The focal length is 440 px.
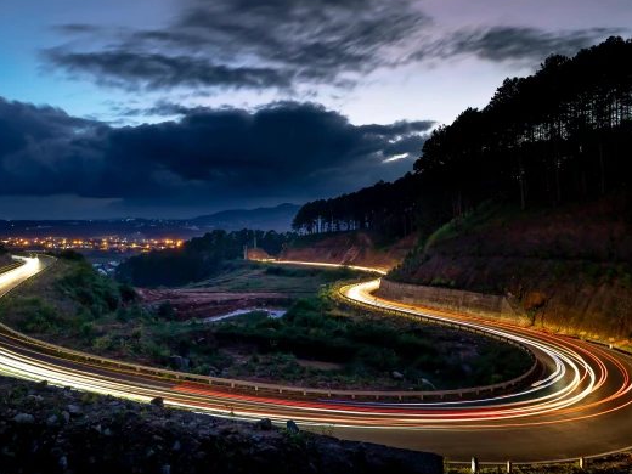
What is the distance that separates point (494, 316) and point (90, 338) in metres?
39.2

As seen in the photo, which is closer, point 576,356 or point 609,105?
point 576,356

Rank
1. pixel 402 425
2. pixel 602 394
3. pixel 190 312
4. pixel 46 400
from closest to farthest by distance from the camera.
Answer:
1. pixel 46 400
2. pixel 402 425
3. pixel 602 394
4. pixel 190 312

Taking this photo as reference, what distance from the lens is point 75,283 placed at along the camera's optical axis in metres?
56.4

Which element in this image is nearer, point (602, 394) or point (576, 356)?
point (602, 394)

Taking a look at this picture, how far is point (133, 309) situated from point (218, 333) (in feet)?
53.2

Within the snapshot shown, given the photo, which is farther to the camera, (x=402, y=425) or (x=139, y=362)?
(x=139, y=362)

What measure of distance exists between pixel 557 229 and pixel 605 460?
37581mm

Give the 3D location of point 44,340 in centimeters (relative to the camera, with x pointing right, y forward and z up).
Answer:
(-1863, 2929, -711)

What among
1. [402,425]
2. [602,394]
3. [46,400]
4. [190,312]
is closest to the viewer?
[46,400]

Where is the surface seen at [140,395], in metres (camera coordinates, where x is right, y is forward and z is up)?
(-7.99, 19.89, -7.14)

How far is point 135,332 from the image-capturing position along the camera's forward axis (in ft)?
118

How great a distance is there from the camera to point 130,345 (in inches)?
1230

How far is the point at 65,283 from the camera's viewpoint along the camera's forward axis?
5351cm

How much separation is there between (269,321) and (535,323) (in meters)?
26.6

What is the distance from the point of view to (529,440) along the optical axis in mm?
18758

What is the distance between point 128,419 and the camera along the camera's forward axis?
36.6ft

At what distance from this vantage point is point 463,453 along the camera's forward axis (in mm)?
16776

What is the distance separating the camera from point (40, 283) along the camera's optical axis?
5003cm

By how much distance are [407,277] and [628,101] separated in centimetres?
3298

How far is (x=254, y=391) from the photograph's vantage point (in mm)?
22631

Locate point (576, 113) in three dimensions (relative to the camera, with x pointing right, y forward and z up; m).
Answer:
(31.40, 56.06, 15.12)

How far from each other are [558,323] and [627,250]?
8.66m
